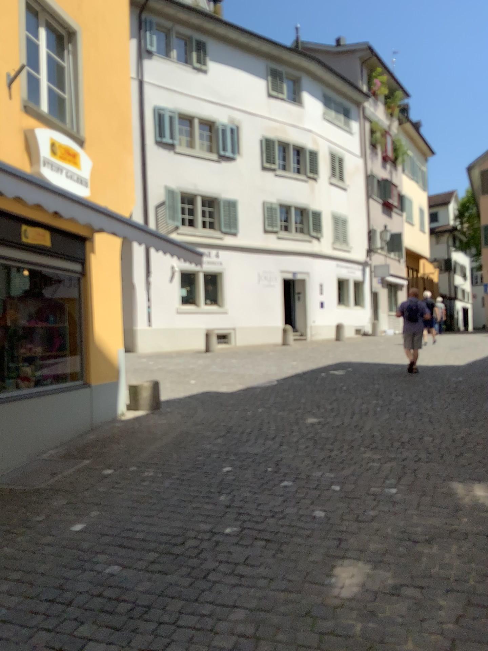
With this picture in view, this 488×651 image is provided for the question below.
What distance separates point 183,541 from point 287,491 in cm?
113

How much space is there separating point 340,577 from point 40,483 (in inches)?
124

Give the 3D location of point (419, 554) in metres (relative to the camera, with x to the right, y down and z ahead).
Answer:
(1.05, 1.39, 3.21)

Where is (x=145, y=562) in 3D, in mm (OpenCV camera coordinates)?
(-618, 1470, 3295)

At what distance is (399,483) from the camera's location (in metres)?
4.46

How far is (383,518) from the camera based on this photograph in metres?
3.75

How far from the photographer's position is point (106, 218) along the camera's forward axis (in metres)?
4.33

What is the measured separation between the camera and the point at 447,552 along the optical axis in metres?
3.22

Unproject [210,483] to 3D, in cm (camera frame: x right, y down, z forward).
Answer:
(-30, 139, 467)

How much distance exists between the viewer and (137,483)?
480 cm

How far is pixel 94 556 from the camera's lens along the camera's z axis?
3.40 meters

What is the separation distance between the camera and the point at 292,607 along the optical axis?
8.94 feet

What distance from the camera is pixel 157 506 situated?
166 inches

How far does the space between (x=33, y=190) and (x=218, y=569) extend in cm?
261

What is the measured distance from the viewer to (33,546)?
360cm
